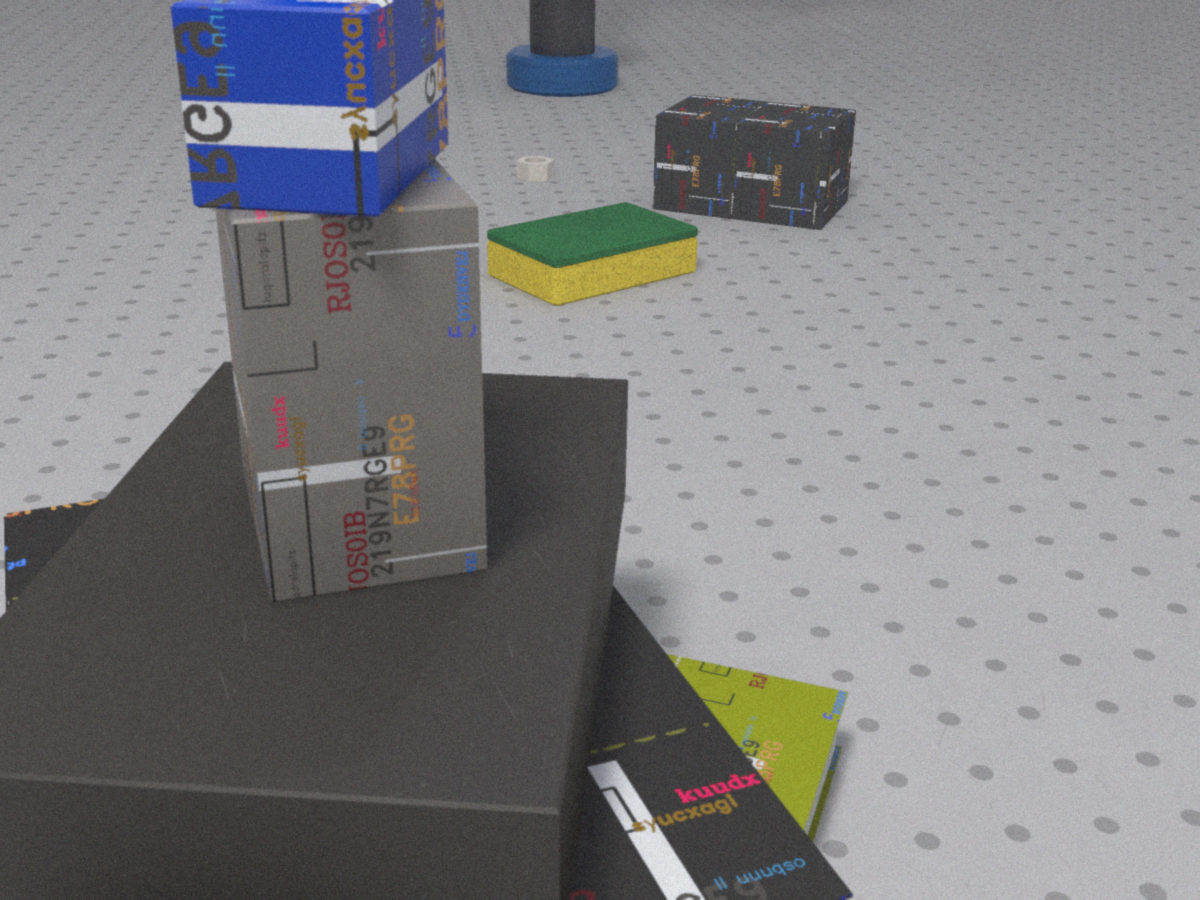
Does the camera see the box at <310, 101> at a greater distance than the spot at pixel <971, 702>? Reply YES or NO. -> NO
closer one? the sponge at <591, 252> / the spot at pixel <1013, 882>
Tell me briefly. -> It looks like the spot at pixel <1013, 882> is nearer.
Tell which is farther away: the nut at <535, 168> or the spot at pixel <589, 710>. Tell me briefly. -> Probably the nut at <535, 168>.
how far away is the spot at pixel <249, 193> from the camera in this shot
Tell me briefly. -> The depth is 0.282 m.
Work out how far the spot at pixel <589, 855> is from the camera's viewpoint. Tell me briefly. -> I'd say 0.306 m.
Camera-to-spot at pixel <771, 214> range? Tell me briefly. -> 0.953 m or so.
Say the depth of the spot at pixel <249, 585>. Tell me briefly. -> About 0.325 m from the camera.
